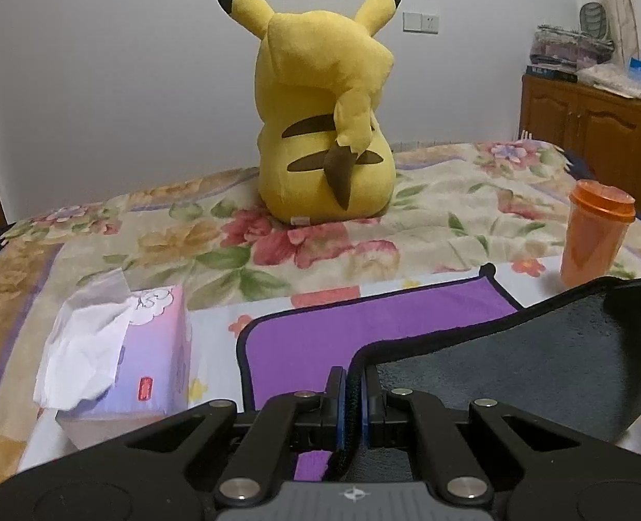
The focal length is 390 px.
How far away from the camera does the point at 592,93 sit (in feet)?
3.94

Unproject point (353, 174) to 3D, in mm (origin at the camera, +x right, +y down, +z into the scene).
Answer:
(50, -132, 581)

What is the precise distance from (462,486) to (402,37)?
1744 millimetres

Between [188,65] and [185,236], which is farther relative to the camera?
[188,65]

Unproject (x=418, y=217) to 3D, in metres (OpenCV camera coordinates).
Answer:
(0.162, -0.072, 0.628)

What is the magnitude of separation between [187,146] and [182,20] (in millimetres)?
527

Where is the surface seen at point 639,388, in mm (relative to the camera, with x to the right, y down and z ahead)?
(217, 85, 185)

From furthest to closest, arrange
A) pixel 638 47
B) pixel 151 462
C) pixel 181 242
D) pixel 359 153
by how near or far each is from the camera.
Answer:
pixel 638 47
pixel 181 242
pixel 359 153
pixel 151 462

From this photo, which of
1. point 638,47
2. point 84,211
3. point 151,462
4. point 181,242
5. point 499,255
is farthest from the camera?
point 638,47

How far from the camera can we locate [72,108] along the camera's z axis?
4.118 ft

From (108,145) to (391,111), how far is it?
4.001 feet

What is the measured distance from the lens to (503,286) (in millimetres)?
421

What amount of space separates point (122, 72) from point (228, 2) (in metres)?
0.94

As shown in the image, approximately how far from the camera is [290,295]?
0.47 m

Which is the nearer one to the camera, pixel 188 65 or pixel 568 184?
pixel 568 184

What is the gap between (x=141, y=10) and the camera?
1148 millimetres

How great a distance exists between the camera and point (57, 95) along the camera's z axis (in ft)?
3.95

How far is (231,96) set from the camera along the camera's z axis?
1.42 metres

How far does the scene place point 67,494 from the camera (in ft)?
0.16

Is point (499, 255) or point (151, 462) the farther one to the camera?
point (499, 255)

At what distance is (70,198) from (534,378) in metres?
1.78

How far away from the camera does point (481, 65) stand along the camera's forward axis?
1554 millimetres

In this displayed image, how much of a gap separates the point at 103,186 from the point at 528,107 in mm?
2031
